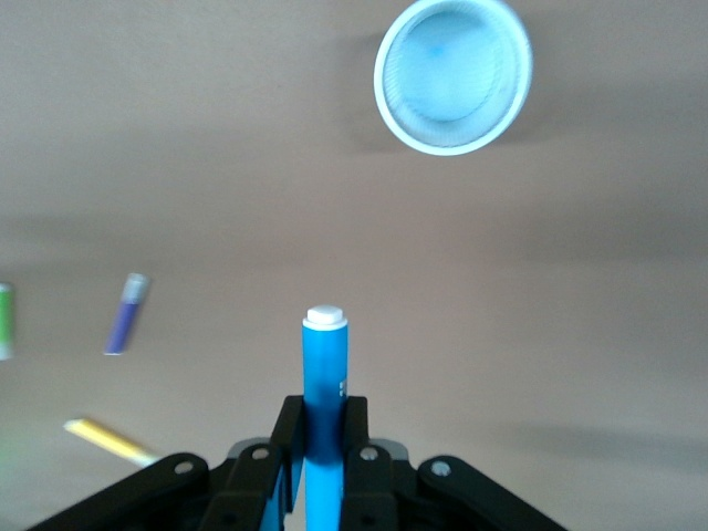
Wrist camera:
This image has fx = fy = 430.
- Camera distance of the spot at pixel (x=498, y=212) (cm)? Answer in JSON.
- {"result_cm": 37.8}
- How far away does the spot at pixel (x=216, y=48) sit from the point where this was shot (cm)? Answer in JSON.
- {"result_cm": 35.5}
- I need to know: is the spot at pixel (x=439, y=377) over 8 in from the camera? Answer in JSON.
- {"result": true}
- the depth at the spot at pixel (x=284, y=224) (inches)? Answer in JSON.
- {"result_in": 16.6}
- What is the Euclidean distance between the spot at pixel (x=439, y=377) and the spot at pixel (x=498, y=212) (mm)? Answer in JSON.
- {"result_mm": 200}
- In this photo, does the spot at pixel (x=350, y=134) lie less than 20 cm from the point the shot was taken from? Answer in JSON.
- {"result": false}
